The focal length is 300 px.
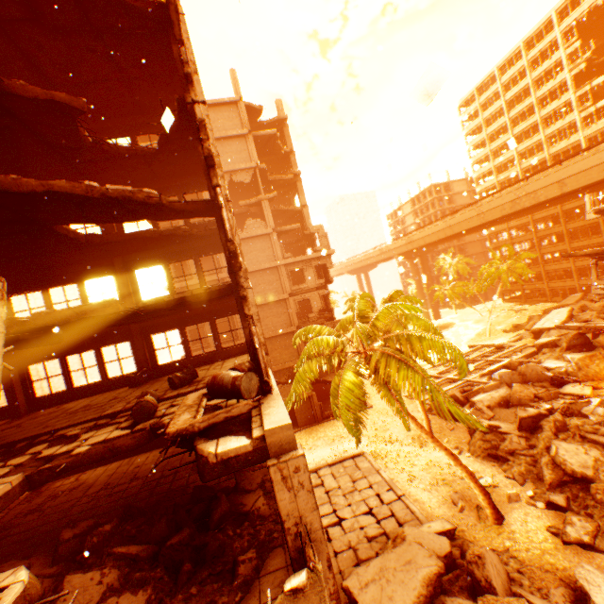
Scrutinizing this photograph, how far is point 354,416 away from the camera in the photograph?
42.7 ft

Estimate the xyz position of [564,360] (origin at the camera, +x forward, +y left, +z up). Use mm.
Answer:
(23938, -20833, -4600)

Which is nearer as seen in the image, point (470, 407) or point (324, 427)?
point (470, 407)

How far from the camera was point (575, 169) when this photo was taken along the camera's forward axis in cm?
3147

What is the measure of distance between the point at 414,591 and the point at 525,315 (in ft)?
180

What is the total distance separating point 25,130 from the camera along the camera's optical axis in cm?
888

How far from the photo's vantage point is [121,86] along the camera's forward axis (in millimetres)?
11812

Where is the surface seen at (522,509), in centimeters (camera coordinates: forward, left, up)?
(1315, -959, -902)

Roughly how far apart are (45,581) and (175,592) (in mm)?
3136

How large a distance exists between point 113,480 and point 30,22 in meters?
15.1

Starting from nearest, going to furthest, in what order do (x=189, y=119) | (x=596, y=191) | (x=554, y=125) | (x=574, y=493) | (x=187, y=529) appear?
(x=187, y=529), (x=189, y=119), (x=574, y=493), (x=596, y=191), (x=554, y=125)

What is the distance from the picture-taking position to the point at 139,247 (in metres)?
12.7

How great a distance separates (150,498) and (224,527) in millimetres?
4204

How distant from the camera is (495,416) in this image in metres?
21.2

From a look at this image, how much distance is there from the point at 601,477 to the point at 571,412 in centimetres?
478

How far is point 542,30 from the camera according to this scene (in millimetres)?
44500

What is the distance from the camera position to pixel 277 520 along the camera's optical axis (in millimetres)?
7031

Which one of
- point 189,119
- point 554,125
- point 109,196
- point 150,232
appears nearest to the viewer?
point 109,196

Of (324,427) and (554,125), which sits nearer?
(324,427)

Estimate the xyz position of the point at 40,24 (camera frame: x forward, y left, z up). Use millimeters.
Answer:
(8930, 7744, 8218)

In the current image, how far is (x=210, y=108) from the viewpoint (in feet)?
90.6

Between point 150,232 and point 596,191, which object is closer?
point 150,232

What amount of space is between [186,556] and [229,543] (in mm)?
853
